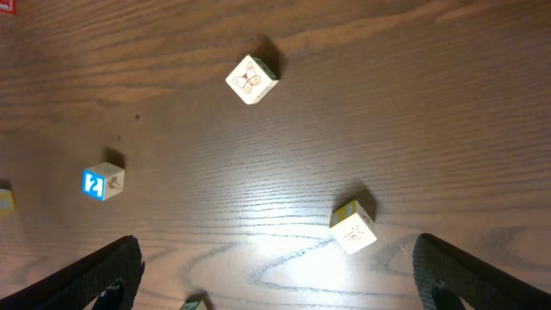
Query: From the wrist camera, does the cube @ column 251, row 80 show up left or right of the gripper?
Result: left
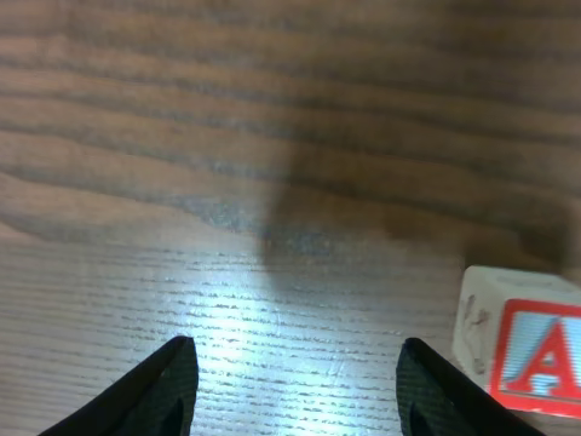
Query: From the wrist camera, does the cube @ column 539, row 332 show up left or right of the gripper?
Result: right
